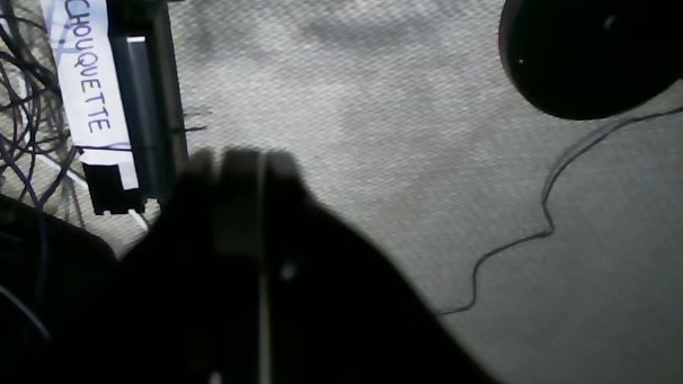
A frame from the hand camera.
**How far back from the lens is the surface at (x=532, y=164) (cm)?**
~81.7 cm.

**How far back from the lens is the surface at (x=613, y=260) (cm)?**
~91.7 cm.

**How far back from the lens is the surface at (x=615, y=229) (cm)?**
~88.8 cm.

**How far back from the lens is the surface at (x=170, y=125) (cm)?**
~68.7 cm.

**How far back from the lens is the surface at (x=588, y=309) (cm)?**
~96.4 cm.

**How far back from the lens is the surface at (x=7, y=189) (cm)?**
~70.6 cm.

